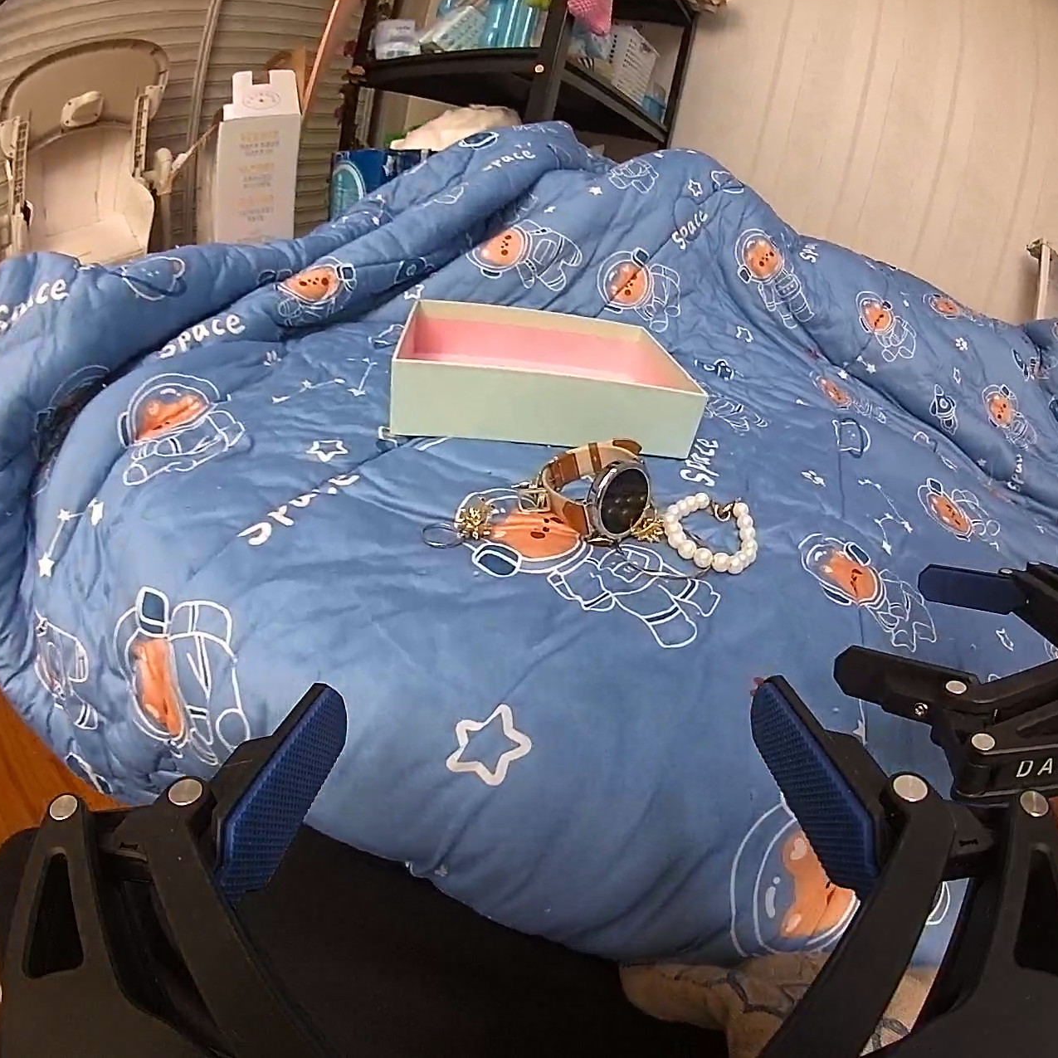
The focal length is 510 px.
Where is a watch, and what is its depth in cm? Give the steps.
Pixel: (617, 498)
Opposite edges: (547, 509), (649, 480)
Size in pixels = √((649 - 547)² + (509 - 480)²) = 106 px
Real size ≈ 5.4 cm
Distance from the camera = focal length · real size / size in pixels = 510 · 5.4 / 106 = 26.0 cm
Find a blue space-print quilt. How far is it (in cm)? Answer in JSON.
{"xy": [193, 513], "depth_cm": 20.0}
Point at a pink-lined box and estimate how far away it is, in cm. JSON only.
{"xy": [475, 370], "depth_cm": 28.3}
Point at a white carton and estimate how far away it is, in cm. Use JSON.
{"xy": [249, 172], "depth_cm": 44.8}
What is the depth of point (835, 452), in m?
0.419
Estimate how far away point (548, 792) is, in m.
0.147
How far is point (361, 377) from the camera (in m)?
0.347
